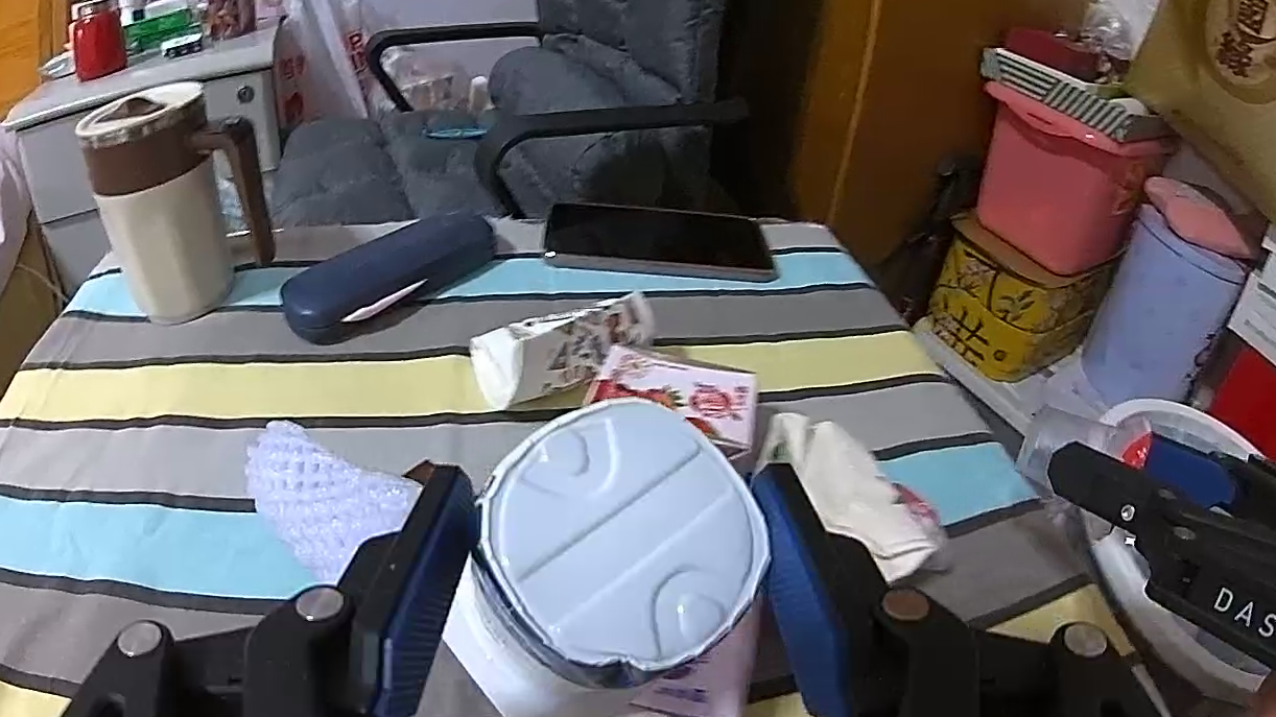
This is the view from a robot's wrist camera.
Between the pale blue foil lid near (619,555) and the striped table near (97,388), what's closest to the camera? The pale blue foil lid
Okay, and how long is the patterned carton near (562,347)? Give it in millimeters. About 92 mm
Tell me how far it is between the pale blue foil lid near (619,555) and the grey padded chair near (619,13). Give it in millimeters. About 634 mm
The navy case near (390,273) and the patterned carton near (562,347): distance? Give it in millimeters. About 137 mm
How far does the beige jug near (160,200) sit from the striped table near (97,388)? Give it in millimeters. About 115 mm
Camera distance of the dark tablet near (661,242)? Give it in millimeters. About 446 mm
